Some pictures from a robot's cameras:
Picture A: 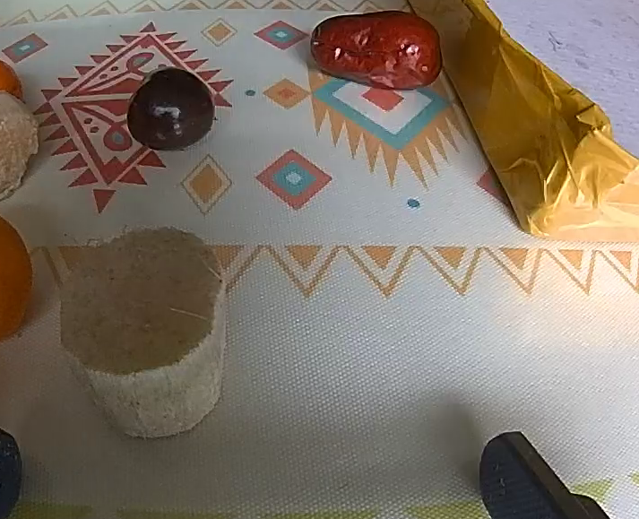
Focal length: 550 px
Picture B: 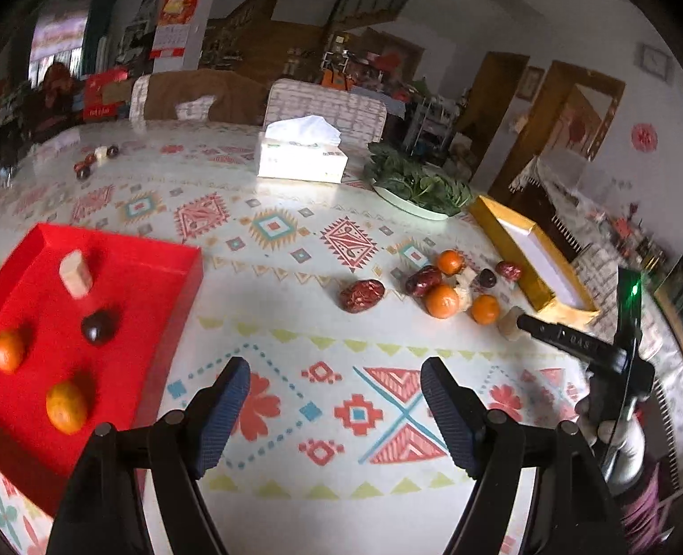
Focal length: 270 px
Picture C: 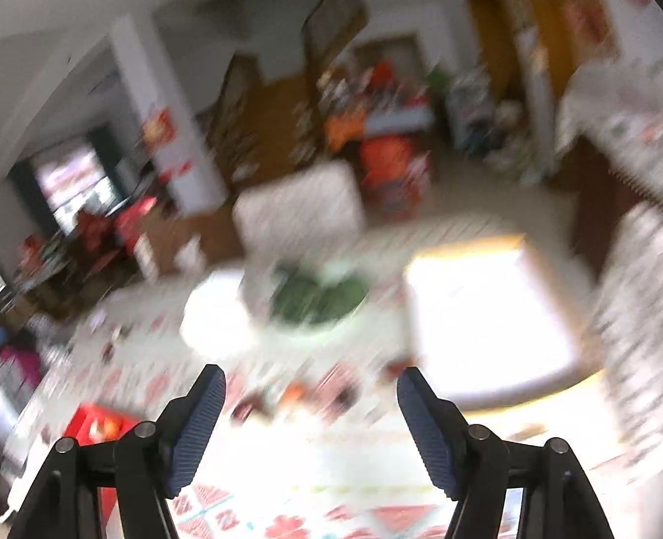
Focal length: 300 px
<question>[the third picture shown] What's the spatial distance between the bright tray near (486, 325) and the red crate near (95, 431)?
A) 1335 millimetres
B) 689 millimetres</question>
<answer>B</answer>
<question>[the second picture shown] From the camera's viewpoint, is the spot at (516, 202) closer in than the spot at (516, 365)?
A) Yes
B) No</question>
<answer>B</answer>
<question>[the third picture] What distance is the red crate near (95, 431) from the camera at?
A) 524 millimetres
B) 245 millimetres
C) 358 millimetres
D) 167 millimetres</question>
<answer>C</answer>
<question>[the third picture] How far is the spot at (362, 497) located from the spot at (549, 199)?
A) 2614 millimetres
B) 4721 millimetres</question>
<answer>A</answer>
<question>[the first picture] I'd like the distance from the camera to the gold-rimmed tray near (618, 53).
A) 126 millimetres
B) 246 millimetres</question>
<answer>B</answer>
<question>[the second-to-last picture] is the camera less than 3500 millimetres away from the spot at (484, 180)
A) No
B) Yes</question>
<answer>B</answer>
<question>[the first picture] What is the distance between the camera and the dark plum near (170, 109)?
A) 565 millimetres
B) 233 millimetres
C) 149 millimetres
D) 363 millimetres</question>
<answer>C</answer>
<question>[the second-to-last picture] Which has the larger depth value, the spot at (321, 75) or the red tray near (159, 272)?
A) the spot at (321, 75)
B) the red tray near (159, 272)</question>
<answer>A</answer>
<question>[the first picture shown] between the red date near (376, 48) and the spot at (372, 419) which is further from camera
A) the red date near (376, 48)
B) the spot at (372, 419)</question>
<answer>A</answer>
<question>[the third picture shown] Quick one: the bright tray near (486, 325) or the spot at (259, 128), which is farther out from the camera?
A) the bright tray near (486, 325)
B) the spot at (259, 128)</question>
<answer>B</answer>
